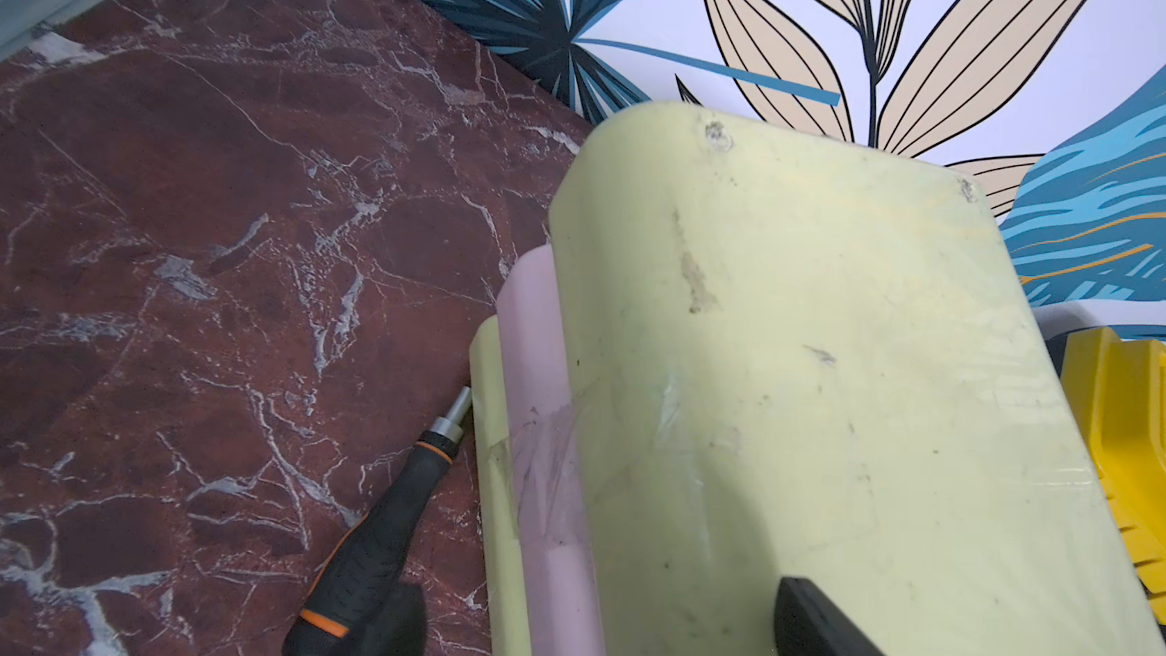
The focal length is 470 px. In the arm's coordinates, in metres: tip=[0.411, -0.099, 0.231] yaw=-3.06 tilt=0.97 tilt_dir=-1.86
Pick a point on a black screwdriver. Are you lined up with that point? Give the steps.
Black screwdriver: pixel (378, 540)
Going straight down, the gripper lands at: (424, 567)
Error right in the image ≈ -0.029 m
Error up in the image ≈ 0.013 m
Image right, in the arm's axes = (cos(yaw), sin(yaw)) = (cos(-3.06), sin(-3.06)) = (-0.997, -0.082)
Image up, in the arm's axes = (-sin(yaw), cos(yaw)) = (0.082, -0.997)
Move = error right × image right + error up × image up = -0.029 × (-0.997, -0.082) + 0.013 × (0.082, -0.997) = (0.030, -0.011) m
Target = tip + move = (0.411, -0.099) + (0.030, -0.011) = (0.441, -0.110) m
Length of the move = √(0.030² + (-0.011)²) = 0.032 m
Lined up (within 0.02 m)? 0.032 ≥ 0.02, so no
